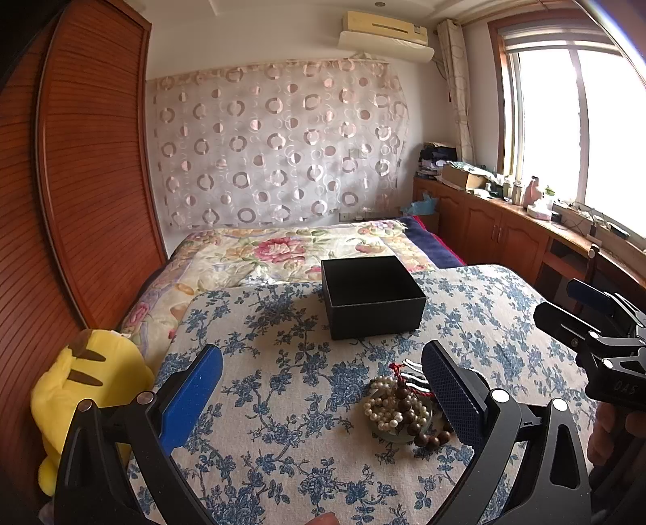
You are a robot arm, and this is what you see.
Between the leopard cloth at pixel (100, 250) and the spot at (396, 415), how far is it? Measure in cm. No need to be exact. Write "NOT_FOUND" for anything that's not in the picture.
NOT_FOUND
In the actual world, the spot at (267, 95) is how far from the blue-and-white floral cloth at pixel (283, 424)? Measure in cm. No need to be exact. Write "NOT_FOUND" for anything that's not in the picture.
Best guess: 218 centimeters.
